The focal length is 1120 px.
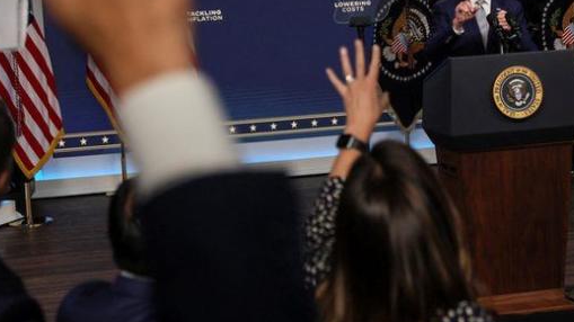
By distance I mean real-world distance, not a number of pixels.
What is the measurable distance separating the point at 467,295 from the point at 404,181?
19 cm

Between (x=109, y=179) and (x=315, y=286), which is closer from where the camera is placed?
(x=315, y=286)

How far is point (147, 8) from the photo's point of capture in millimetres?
523

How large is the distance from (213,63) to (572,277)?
4.33 metres

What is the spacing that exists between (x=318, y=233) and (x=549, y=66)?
293 centimetres

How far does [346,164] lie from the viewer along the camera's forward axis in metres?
1.94

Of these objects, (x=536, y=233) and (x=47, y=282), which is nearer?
(x=536, y=233)

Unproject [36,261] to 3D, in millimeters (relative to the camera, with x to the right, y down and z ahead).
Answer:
(-1467, 591, 6587)

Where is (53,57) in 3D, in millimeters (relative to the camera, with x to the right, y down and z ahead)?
(-1837, -812, 8803)

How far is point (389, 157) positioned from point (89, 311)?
669 mm

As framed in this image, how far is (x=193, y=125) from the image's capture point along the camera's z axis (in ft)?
1.78

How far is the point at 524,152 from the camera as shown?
4.64 metres

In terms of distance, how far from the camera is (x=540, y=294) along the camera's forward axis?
191 inches

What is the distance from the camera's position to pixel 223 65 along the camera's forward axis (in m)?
9.10

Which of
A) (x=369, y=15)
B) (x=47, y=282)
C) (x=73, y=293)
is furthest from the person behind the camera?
(x=47, y=282)

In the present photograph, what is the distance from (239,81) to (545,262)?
185 inches

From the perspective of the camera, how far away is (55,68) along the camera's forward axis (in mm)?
8836

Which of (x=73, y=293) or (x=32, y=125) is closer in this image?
(x=73, y=293)

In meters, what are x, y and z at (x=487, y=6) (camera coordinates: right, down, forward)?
(1.02, -0.79, 5.67)

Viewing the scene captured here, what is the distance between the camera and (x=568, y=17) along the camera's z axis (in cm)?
846

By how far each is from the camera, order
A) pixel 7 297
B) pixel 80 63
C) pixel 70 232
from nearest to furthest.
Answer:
pixel 7 297 < pixel 70 232 < pixel 80 63

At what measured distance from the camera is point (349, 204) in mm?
1555

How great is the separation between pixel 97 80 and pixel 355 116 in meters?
6.57
